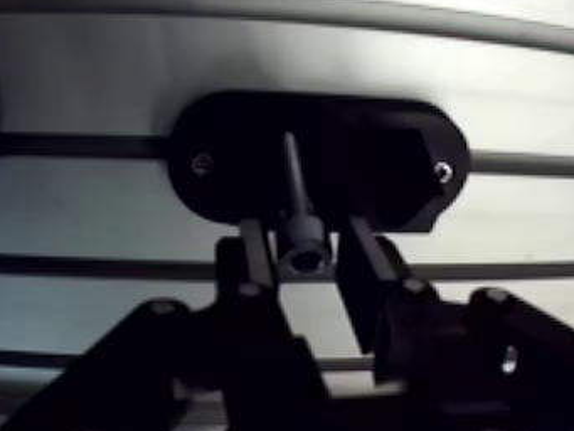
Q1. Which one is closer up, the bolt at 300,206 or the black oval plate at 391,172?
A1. bolt

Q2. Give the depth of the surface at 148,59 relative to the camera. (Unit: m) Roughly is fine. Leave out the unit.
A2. 0.19

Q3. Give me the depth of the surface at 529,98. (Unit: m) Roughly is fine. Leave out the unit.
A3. 0.22

